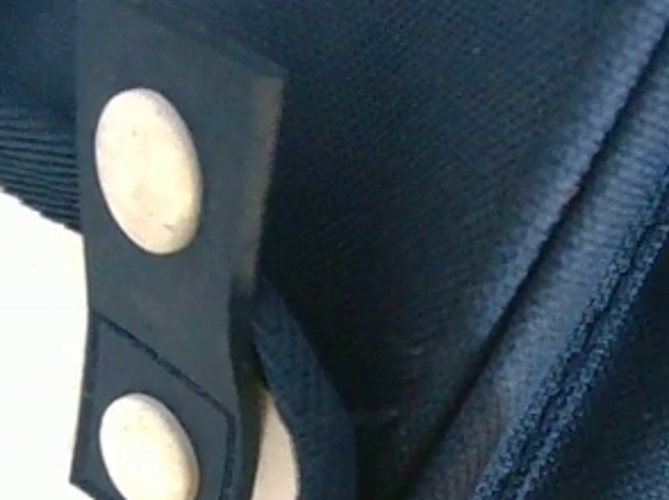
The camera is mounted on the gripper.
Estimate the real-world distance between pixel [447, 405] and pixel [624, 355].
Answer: ~18 mm
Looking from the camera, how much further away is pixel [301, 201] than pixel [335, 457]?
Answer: ~23 mm
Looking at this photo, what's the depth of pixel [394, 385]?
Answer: ~100 mm
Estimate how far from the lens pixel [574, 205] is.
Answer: ~86 mm
